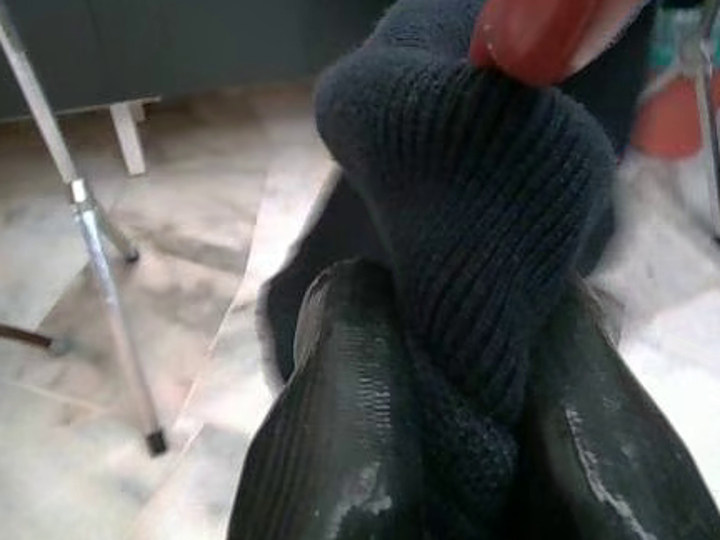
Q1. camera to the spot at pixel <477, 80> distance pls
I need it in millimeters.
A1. 62 mm, roughly.

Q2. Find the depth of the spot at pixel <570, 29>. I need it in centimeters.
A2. Estimated at 6.3 cm.

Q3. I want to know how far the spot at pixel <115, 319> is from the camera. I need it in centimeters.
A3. Maybe 90.6 cm.

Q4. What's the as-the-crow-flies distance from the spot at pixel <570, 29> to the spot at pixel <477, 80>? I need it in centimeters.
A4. Just about 1.1 cm.

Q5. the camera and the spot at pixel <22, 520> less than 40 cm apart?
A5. nope

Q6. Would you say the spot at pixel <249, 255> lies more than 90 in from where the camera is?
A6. nope

